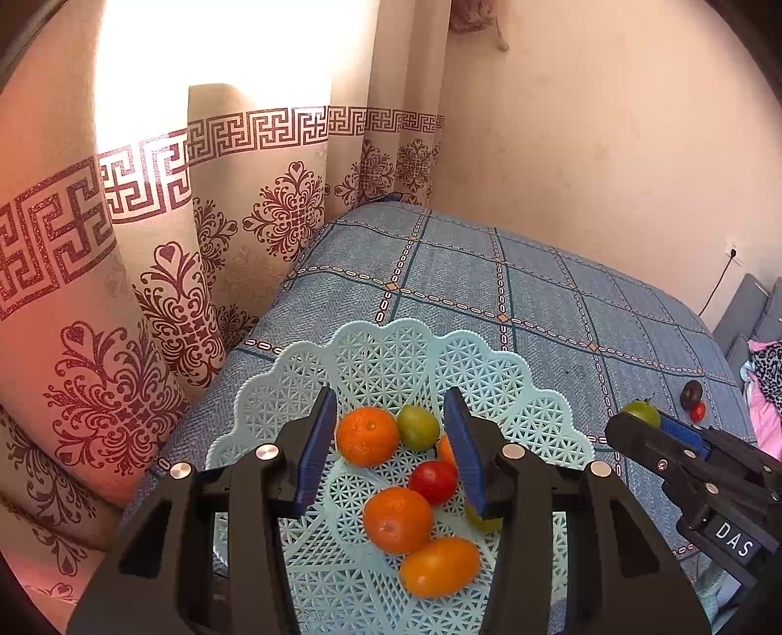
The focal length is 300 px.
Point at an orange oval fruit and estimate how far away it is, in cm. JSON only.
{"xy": [439, 567], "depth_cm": 11.0}
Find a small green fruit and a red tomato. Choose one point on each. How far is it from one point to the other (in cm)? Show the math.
Small green fruit: pixel (417, 428), depth ≈ 18.6 cm
Red tomato: pixel (433, 482), depth ≈ 15.5 cm
Difference in the image plane ≈ 2.5 cm
Depth difference = 18.6 - 15.5 = 3.1 cm
Total distance = √(difference in the image plane² + depth difference²) = √(2.5² + 3.1²) = 4.0 cm
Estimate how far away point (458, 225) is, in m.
0.505
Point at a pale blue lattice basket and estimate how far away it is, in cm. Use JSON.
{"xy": [381, 337], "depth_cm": 20.8}
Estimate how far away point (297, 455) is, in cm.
7.8
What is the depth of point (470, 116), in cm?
88.0
